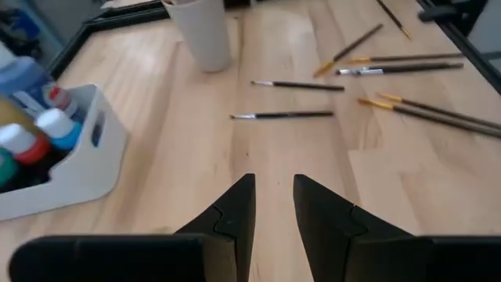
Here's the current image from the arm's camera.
For this image, determine the depth of the white cup. (Unit: meters) Leave out the unit.
0.337
Does the white cup lie on the left-hand or right-hand side of the gripper?
left
As seen by the hand camera, should the hand move up or down to line up on the white cup?
up
